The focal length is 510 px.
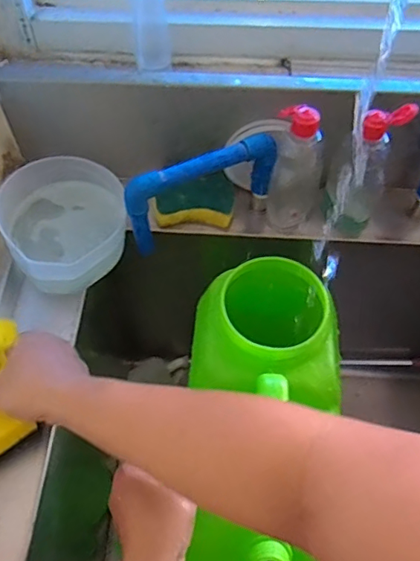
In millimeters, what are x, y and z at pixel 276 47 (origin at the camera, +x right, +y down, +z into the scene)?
(83, -292, 638)

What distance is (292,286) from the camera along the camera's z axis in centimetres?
63.5

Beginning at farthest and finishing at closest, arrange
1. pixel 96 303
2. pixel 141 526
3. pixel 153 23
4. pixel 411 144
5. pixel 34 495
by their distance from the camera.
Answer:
pixel 96 303 > pixel 411 144 > pixel 153 23 > pixel 34 495 > pixel 141 526

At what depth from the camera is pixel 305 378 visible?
528 mm

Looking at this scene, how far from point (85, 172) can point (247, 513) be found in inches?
17.36

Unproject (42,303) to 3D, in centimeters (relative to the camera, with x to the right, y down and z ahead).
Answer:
(-19.1, 2.6, 57.6)

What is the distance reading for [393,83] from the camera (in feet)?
1.857

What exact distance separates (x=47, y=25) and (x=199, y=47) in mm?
187

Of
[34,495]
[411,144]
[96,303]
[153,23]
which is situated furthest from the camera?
[96,303]

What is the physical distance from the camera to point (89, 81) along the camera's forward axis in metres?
0.566

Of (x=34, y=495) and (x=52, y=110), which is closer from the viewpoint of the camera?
(x=34, y=495)

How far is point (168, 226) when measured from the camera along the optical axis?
635mm

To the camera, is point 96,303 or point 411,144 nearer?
point 411,144

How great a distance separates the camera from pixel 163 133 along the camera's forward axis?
618 mm

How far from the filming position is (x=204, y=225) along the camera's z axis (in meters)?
0.640

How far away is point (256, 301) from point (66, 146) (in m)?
0.310

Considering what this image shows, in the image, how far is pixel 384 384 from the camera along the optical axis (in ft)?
2.976

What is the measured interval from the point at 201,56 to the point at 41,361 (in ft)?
1.394

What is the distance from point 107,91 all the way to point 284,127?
0.203 meters

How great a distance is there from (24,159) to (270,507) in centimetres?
55.2

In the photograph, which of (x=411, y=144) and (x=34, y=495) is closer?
(x=34, y=495)

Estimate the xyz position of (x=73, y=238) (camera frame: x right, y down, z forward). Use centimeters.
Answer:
(-15.9, -4.9, 58.7)

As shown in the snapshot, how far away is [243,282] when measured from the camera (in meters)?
0.650
